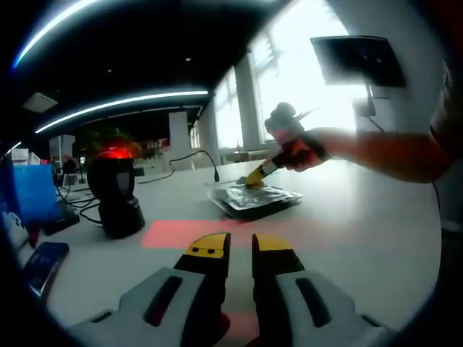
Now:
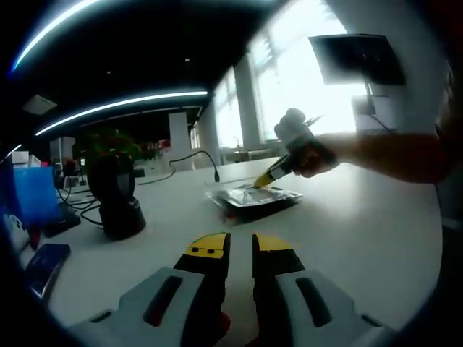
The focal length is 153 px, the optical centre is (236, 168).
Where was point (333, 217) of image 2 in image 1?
[332, 218]
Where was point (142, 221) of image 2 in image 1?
[141, 220]
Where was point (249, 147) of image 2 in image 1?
[249, 148]
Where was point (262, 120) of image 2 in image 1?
[262, 120]
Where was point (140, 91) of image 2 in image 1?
[141, 90]
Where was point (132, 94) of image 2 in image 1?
[133, 93]
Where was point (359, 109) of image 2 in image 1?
[360, 111]
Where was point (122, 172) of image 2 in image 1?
[122, 170]
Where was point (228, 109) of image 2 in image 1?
[229, 109]
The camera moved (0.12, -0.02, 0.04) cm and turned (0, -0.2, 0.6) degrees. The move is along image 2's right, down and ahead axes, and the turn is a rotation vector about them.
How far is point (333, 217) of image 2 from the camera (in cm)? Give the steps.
Same point in image 1: (332, 218)
Lens distortion: too large to triangulate
Estimated depth ≈ 18.9 cm
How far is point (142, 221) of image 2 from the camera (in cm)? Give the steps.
Same point in image 1: (141, 220)
Lens distortion: too large to triangulate
Estimated depth ≈ 22.0 cm
